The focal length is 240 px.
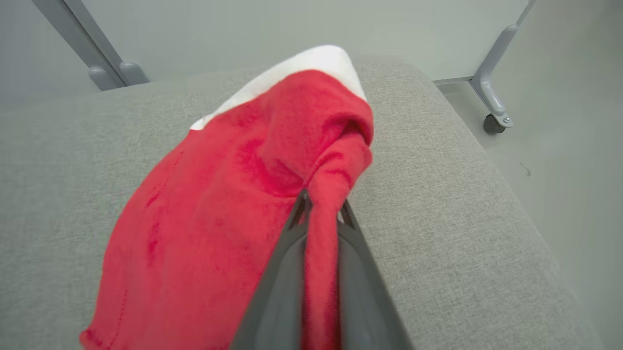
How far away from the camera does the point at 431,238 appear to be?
196 millimetres

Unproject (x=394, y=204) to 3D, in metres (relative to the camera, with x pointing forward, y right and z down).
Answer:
(0.210, 0.073, 0.027)

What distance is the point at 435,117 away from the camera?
27.6 centimetres

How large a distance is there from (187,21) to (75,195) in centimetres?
43.5

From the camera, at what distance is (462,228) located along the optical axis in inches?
7.95

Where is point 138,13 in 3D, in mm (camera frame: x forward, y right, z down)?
(444, -333, -309)

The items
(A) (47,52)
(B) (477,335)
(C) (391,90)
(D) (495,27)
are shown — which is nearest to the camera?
(B) (477,335)

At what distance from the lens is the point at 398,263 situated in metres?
0.184

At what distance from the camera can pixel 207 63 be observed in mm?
562

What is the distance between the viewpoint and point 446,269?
184 mm

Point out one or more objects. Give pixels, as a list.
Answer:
- castor [494, 122]

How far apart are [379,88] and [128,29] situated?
0.514 metres

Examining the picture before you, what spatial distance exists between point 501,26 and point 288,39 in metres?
0.547

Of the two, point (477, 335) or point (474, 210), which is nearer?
point (477, 335)

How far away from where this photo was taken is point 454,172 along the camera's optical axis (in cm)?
23.2

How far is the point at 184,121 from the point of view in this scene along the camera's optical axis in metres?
0.246

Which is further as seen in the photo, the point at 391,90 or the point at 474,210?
the point at 391,90

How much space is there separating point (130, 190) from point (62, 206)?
55 millimetres
